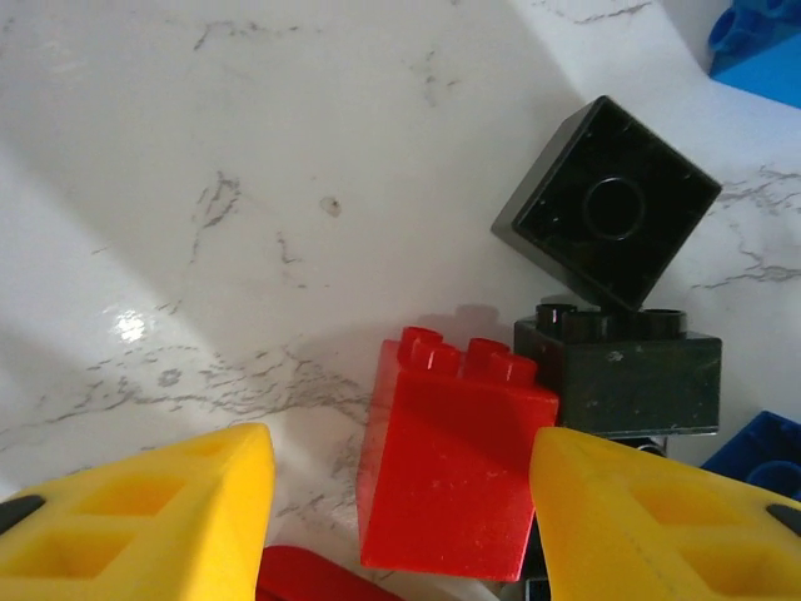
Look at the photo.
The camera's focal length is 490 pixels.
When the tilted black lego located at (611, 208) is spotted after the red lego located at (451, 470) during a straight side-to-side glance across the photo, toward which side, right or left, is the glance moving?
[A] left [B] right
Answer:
[B] right
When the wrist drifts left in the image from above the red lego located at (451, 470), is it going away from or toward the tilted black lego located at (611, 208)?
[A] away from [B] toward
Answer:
[A] away from
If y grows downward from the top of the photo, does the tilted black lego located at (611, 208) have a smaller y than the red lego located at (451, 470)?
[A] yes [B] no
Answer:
[A] yes
